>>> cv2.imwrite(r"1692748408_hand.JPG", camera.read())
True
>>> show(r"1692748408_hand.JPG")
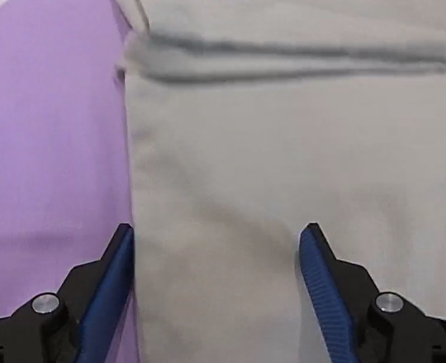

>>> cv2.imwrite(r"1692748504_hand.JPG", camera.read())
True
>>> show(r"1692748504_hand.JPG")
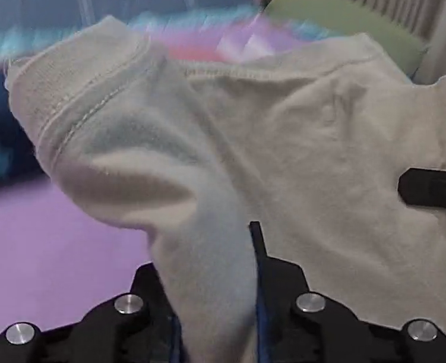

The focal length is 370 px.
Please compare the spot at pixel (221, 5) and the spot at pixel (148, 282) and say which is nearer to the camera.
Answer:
the spot at pixel (148, 282)
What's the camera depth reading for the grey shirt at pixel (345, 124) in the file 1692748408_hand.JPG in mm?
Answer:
153 millimetres
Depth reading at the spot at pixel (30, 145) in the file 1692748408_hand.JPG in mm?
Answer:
136 millimetres
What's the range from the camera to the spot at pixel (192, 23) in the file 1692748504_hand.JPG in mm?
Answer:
918 millimetres
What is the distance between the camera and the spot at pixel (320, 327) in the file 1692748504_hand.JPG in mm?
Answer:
73 millimetres
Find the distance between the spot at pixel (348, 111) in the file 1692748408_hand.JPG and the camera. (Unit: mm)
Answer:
158 millimetres
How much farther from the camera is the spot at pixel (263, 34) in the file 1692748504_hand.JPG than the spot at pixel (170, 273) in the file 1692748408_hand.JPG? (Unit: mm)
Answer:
673 millimetres
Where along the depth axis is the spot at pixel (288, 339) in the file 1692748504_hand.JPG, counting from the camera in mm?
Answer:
74 millimetres
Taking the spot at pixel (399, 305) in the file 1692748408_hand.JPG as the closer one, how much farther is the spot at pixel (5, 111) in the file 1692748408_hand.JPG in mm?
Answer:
68 millimetres
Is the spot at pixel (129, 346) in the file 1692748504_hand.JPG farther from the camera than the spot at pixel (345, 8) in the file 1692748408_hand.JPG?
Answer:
no
